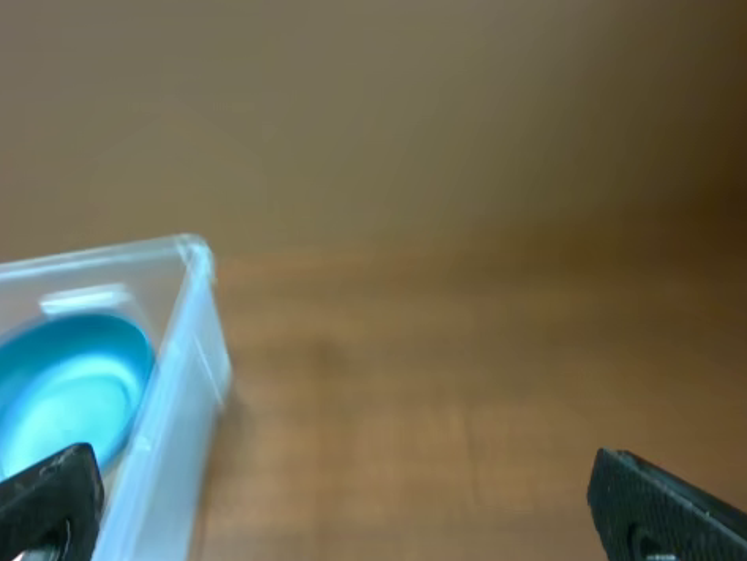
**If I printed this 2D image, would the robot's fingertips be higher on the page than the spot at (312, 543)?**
yes

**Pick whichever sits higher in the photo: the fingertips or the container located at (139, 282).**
the container located at (139, 282)

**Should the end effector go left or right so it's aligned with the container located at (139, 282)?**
left

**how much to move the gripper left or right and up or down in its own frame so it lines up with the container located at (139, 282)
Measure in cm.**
left 20.6, then down 12.5

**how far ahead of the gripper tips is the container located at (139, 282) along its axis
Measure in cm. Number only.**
35.8

